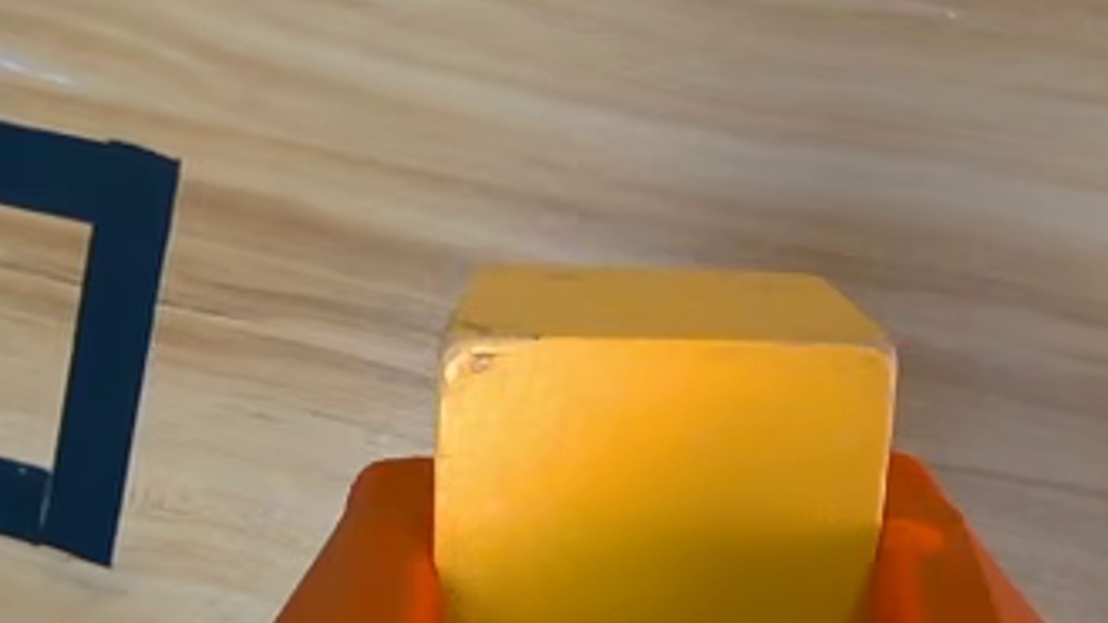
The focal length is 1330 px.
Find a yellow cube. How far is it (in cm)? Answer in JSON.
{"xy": [665, 442], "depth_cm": 12.1}
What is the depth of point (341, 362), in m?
0.312
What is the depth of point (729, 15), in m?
0.289
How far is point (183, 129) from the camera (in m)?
0.313
